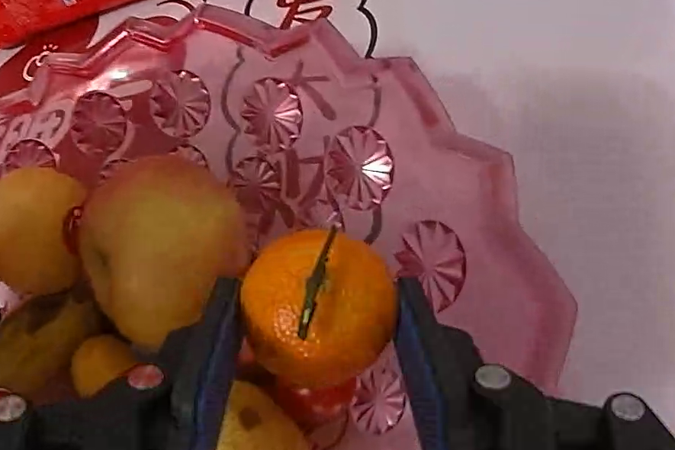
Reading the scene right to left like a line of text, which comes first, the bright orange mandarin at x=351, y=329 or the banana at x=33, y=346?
the bright orange mandarin
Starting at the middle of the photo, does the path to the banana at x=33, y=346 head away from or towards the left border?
towards
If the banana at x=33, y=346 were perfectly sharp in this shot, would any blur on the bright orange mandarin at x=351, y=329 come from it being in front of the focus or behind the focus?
in front of the focus
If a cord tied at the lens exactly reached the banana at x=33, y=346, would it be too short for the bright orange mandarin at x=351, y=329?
no
